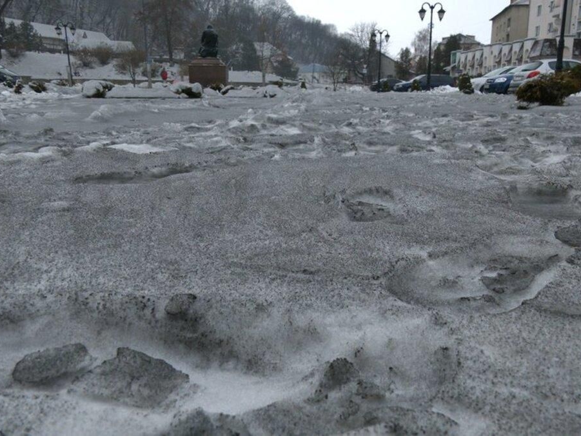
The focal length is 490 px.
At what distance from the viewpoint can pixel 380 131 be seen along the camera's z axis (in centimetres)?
477

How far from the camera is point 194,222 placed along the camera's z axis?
186cm

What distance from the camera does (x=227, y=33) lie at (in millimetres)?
64249

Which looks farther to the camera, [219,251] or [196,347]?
[219,251]

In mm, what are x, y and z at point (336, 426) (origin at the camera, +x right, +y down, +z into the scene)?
(78, 352, 826)

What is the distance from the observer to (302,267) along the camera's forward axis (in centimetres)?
144

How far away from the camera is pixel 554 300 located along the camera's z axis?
118 centimetres

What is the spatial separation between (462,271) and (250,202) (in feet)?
3.29

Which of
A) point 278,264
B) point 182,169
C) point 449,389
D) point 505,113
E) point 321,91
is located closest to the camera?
point 449,389

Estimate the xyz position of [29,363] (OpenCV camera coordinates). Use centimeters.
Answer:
(-52, 29, 102)

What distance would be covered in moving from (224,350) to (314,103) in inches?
355

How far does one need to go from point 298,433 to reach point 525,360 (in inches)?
18.9

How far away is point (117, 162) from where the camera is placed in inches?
116

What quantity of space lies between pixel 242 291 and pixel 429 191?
1.24 metres

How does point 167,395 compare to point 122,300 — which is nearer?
point 167,395

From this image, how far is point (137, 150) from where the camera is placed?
3463mm

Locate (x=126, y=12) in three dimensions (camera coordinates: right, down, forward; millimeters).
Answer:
(-25295, -31721, 77457)

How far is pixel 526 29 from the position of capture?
184ft

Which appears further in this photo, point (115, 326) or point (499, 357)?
point (115, 326)

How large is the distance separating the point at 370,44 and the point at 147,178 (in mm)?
53489

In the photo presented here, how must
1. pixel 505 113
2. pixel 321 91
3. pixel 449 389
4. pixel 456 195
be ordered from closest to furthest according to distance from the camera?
pixel 449 389, pixel 456 195, pixel 505 113, pixel 321 91

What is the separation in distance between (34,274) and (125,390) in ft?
2.08

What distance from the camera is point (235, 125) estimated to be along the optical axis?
5.24 metres
